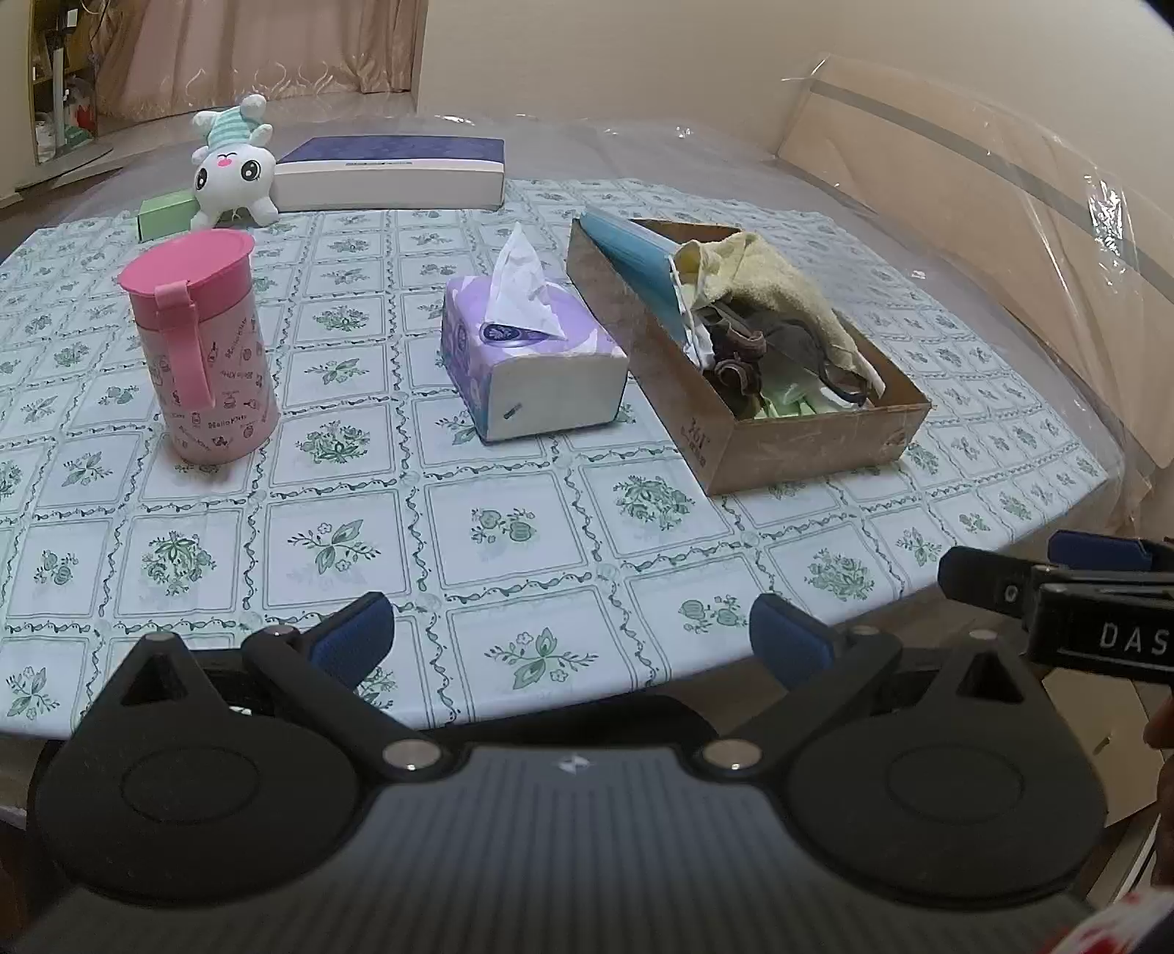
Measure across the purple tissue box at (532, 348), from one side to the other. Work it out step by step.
Real size ≈ 11.0 cm
Opposite edges: (465, 403), (584, 306)
Size in the image = √((584 − 465)² + (403 − 306)²) = 154 px
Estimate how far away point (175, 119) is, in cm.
135.1
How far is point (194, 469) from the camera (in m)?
0.307
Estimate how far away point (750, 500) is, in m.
0.364
